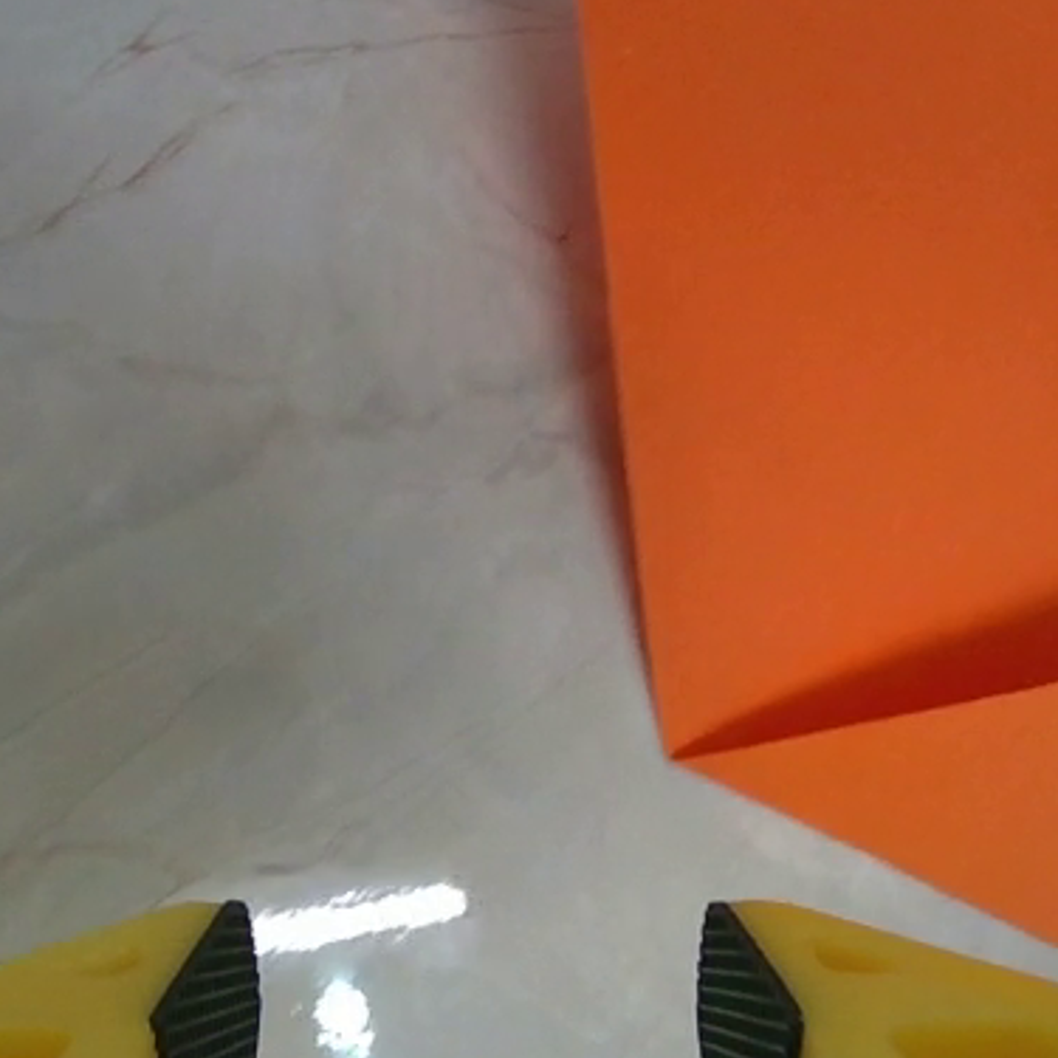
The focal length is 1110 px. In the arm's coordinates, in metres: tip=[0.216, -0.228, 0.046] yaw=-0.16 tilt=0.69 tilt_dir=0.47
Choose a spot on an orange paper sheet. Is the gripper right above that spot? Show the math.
Orange paper sheet: pixel (918, 105)
Where the gripper would land: (316, 856)
Error right in the picture ≈ 0.063 m
Error up in the picture ≈ 0.081 m
Picture right, in the arm's axes = (cos(yaw), sin(yaw)) = (cos(-0.16), sin(-0.16)) = (0.987, -0.159)
Picture up, in the arm's axes = (-sin(yaw), cos(yaw)) = (0.159, 0.987)
Move = error right * picture right + error up * picture up = 0.063 * (0.987, -0.159) + 0.081 * (0.159, 0.987) = (0.075, 0.070) m
Target = tip + move = (0.216, -0.228) + (0.075, 0.070) = (0.291, -0.158) m
Distance to move = sqrt(0.075^2 + 0.070^2) = 0.103 m
Lined up (within 0.02 m)? 0.103 >= 0.02, so no
